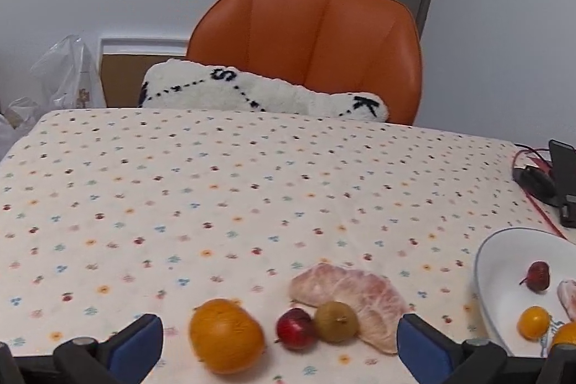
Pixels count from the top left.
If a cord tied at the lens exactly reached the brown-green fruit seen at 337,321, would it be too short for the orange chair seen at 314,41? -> Yes
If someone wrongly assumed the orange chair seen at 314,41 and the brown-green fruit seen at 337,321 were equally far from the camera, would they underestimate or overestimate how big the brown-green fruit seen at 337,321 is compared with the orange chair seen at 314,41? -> Overestimate
